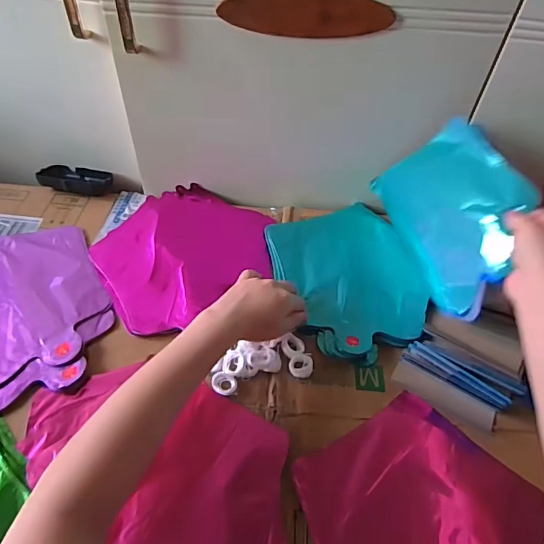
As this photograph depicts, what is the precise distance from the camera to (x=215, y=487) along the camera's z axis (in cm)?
43.5

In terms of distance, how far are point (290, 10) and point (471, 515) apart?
554 millimetres

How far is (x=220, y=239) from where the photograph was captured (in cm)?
64.2

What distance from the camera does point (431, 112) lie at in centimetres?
63.8

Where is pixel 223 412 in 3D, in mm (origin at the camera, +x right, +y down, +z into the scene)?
(-52, 150, 480)

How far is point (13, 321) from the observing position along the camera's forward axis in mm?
534

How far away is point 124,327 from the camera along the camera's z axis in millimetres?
539

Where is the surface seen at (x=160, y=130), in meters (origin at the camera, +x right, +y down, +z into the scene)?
(-0.161, -0.204, 0.634)

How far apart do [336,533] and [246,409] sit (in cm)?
14.5

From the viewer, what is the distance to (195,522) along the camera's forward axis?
41.7cm

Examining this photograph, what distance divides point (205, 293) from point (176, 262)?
6.5 cm

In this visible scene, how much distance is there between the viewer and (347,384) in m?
0.51

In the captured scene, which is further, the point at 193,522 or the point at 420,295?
the point at 420,295

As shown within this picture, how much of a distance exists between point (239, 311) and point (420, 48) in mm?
444

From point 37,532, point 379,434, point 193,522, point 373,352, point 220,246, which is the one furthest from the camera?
point 220,246

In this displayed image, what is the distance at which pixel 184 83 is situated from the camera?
616 mm

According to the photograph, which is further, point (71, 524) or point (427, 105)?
point (427, 105)

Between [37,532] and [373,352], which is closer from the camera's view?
[37,532]

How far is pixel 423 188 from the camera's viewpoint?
596mm

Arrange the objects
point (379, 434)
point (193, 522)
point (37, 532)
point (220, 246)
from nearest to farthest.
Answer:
point (37, 532)
point (193, 522)
point (379, 434)
point (220, 246)

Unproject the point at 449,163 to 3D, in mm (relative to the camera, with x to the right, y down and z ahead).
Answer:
(225, -138, 562)

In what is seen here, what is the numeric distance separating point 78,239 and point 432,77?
0.55 m

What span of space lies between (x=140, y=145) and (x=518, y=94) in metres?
0.78
